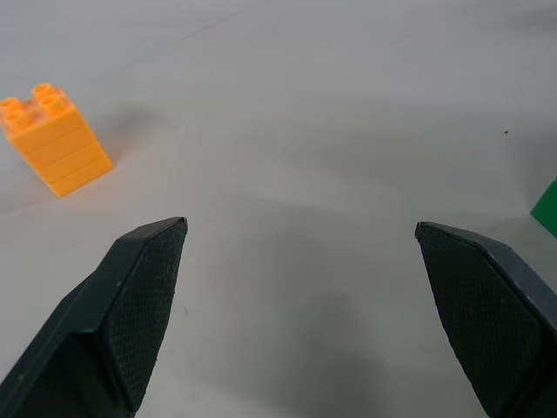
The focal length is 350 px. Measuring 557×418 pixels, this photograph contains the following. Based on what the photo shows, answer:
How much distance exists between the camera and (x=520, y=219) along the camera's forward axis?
0.14 metres

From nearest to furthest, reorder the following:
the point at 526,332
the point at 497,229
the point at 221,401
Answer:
1. the point at 526,332
2. the point at 221,401
3. the point at 497,229

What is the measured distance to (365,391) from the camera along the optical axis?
9.7cm

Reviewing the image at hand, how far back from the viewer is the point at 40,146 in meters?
0.17

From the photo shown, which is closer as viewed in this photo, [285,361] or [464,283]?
[464,283]

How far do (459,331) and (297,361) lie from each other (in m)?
0.05

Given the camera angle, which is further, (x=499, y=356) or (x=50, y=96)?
(x=50, y=96)

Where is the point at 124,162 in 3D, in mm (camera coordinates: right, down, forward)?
(-89, -28, 198)

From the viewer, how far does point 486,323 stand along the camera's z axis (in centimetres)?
6.8

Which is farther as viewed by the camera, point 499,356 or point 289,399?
point 289,399

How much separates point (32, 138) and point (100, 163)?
33 millimetres

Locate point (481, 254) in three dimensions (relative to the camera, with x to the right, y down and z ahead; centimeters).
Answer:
(4.3, 0.9, 7.2)

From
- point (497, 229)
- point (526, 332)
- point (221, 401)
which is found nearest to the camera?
point (526, 332)

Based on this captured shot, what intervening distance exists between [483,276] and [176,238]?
0.244 feet

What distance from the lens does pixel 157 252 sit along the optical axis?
7.8 cm

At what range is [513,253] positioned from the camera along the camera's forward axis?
0.235 feet

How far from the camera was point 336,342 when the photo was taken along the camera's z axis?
0.11 meters

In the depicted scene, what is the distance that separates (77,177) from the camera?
185 millimetres

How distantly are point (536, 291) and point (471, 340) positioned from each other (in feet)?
0.06

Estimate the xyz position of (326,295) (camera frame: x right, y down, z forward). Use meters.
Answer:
(0.017, 0.030, 0.119)

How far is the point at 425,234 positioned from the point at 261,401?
68 millimetres

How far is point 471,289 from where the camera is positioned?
0.07m
